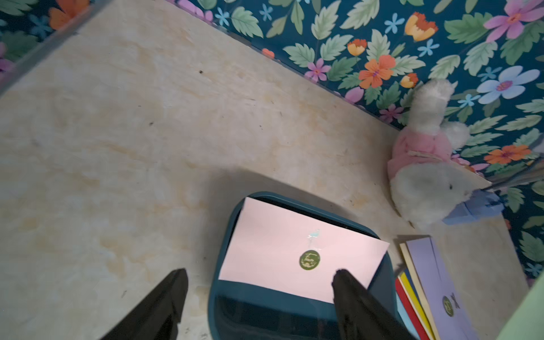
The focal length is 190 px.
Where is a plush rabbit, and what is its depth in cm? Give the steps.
Pixel: (426, 165)
Edge pixels: (410, 106), (449, 213)
Apparent span = √((449 − 410)² + (213 − 106)²) = 114 px
True span ≈ 22.6 cm
Depth = focal length × true span ÷ apparent span = 190 × 22.6 ÷ 114 = 37.7 cm
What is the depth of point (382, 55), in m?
0.422
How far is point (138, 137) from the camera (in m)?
0.277
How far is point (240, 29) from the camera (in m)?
0.427
